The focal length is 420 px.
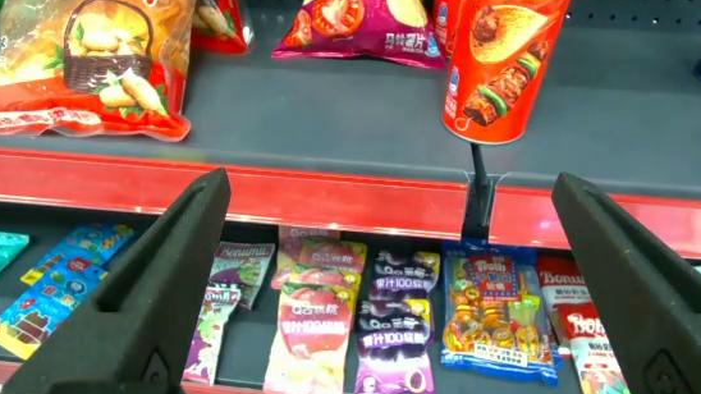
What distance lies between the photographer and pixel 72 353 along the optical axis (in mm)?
73

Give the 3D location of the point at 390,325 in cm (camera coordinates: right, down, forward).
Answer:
(6.4, 19.9, 64.1)

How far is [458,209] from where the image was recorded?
0.286 m

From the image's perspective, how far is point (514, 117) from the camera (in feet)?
0.989

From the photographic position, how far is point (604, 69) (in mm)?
413

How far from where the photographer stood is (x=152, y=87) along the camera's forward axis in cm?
31.7

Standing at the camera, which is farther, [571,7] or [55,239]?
[55,239]

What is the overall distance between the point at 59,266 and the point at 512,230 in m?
0.733

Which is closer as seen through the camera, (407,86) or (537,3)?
(537,3)

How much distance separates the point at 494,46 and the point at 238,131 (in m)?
0.194

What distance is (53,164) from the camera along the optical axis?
0.316 metres

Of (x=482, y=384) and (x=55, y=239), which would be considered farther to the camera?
(x=55, y=239)

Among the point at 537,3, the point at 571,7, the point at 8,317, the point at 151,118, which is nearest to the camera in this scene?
the point at 537,3

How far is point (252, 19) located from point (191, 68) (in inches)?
4.89

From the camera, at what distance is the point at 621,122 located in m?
0.340

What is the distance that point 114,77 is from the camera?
31.6 cm

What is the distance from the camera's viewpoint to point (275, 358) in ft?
2.002

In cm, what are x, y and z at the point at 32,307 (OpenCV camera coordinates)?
(-48.8, 17.1, 65.8)

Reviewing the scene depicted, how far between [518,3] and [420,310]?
1.642 ft

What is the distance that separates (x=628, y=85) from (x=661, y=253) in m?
0.376

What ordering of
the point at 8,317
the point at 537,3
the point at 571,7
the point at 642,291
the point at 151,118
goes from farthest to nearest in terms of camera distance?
1. the point at 8,317
2. the point at 571,7
3. the point at 151,118
4. the point at 537,3
5. the point at 642,291

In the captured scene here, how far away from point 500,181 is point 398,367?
0.401m

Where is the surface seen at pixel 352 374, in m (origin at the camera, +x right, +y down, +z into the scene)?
(0.004, 0.254, 0.596)
